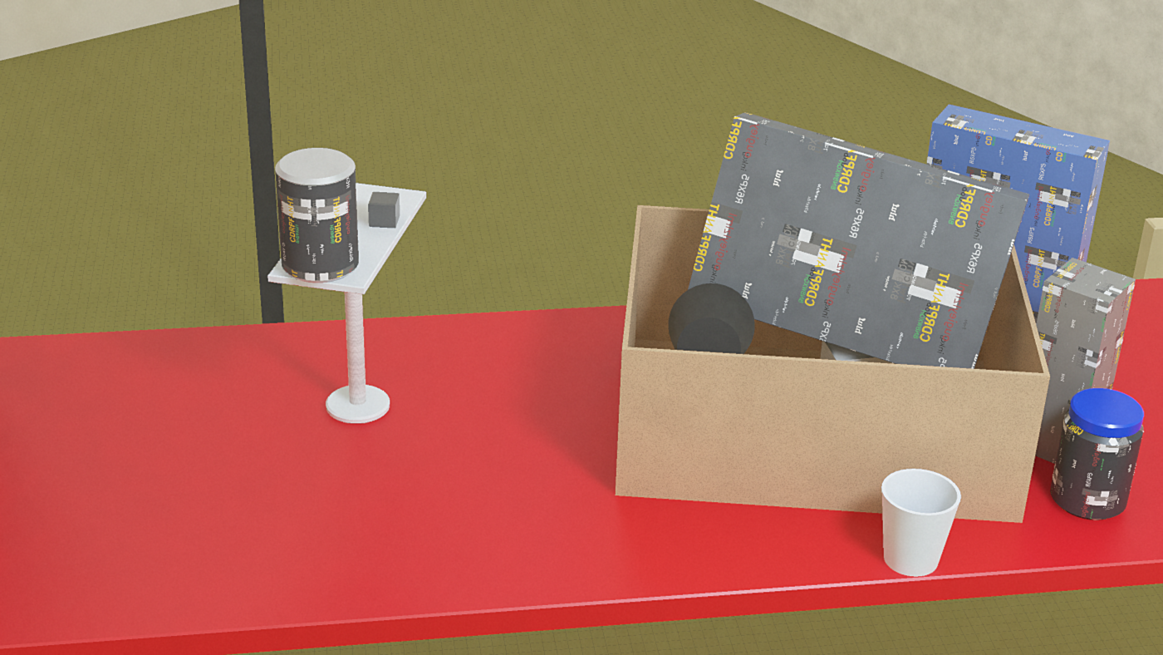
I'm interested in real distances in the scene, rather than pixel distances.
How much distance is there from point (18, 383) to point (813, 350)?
2.854 feet

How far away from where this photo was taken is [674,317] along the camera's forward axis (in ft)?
6.116

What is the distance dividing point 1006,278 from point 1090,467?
0.839ft

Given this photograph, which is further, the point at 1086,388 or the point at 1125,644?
the point at 1125,644

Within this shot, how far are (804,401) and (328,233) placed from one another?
47.7 centimetres

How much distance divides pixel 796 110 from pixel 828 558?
3172mm

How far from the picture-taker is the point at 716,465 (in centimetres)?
177.2

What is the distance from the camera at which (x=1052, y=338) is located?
1809mm

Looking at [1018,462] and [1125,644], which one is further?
[1125,644]

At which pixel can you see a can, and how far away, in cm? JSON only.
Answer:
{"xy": [317, 214], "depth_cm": 168.1}

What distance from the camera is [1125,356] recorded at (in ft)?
6.739

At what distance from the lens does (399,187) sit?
170.44 inches

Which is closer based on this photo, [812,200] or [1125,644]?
[812,200]

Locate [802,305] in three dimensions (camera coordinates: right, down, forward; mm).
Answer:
(229, -23, 1877)

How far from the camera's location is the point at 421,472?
5.982ft

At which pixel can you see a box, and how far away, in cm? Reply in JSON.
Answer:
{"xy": [857, 243], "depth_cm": 184.8}

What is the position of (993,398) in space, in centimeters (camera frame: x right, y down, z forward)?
(38.9, 6.7, 170.9)

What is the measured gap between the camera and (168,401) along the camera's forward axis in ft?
6.304

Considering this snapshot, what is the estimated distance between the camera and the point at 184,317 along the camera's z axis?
378.7 centimetres
